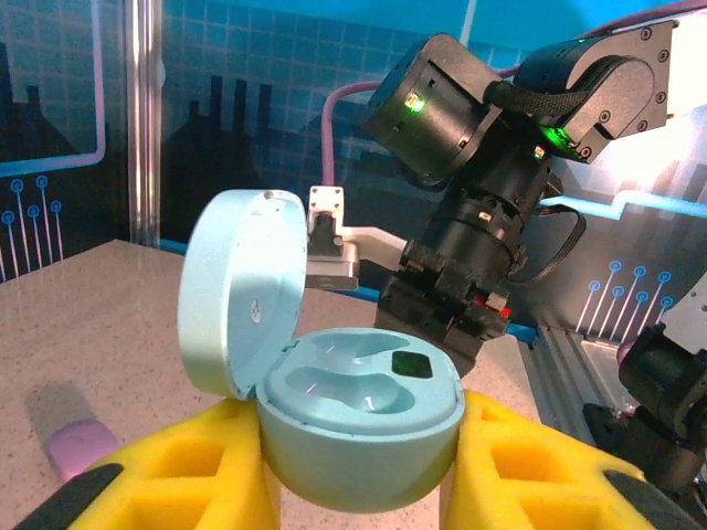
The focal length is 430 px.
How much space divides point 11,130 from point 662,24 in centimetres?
67.5

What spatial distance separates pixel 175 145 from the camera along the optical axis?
2.472ft

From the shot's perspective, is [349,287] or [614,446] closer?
[349,287]

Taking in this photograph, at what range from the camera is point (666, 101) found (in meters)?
0.245

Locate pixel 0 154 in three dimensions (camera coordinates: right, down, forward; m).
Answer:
(-0.441, -0.138, 0.532)

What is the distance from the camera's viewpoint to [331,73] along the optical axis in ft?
2.165

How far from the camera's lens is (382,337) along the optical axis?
103mm

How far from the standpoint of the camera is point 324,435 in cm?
6.4

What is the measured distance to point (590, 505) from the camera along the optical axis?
0.179 feet

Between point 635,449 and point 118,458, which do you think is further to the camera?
point 635,449

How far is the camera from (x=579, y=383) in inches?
22.12

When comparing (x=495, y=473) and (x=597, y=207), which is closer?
(x=495, y=473)

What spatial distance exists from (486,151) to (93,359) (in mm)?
442

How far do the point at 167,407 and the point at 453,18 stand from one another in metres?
0.613

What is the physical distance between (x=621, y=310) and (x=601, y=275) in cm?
7.0

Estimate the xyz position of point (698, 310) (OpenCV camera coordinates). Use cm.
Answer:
(29.1, 3.9, 35.8)

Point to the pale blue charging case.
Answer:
(354, 409)

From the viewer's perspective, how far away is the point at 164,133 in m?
0.749
